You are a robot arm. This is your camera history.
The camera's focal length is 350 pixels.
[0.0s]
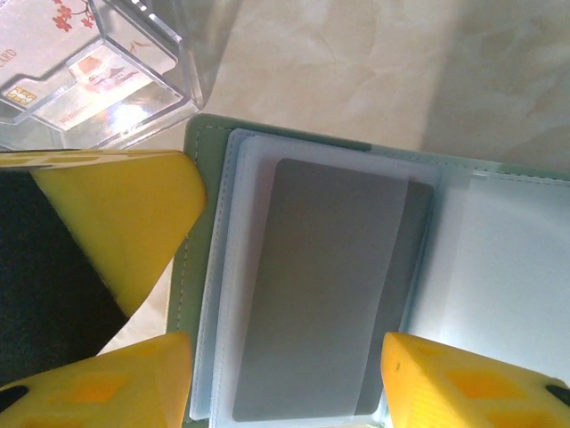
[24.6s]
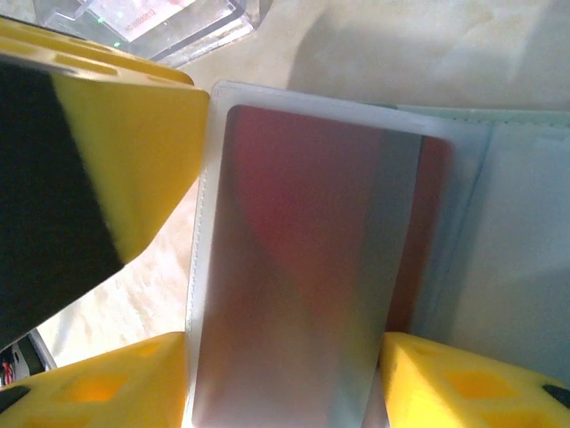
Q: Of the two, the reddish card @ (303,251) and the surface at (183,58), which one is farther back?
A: The surface at (183,58).
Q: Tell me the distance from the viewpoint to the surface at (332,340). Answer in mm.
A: 87 millimeters.
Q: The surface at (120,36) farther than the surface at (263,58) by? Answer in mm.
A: 49 millimeters.
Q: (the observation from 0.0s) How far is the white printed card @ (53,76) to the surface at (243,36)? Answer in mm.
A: 87 millimeters.
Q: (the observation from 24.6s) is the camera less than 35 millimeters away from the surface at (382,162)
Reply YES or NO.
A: NO.
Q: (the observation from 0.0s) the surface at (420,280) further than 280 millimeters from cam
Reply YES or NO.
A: NO.
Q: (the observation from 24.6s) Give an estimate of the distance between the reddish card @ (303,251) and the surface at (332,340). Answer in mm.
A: 24 millimeters.
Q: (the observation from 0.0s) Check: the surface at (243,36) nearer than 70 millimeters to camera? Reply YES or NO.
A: NO.
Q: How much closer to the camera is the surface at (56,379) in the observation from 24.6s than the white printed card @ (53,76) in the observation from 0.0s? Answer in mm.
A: 89 millimeters.
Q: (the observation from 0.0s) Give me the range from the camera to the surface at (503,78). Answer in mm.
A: 109 millimeters.
